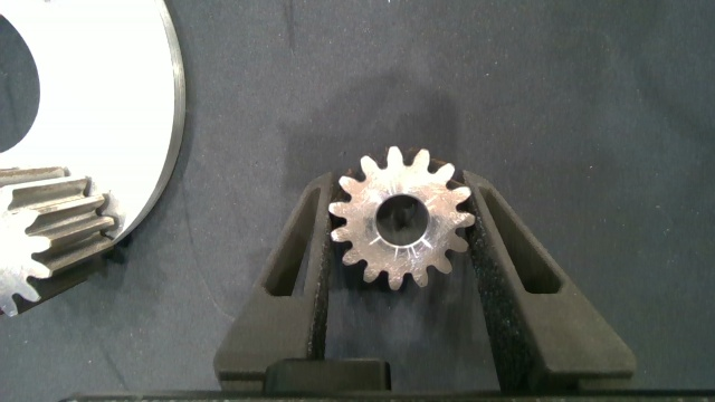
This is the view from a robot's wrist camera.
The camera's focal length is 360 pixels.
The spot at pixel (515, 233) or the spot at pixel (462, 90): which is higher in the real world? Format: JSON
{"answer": "spot at pixel (515, 233)"}
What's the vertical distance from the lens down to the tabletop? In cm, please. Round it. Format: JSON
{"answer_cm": 13}
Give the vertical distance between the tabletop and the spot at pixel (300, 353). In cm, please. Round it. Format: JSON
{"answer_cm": 7}
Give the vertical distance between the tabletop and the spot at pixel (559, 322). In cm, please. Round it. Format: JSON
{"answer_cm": 6}
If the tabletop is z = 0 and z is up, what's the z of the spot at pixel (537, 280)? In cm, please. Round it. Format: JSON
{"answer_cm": 4}
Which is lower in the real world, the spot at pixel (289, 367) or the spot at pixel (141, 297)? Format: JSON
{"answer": "spot at pixel (141, 297)"}
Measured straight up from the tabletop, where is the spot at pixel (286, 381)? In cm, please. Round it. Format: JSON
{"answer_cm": 7}
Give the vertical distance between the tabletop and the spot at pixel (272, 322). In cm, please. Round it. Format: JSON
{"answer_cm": 6}
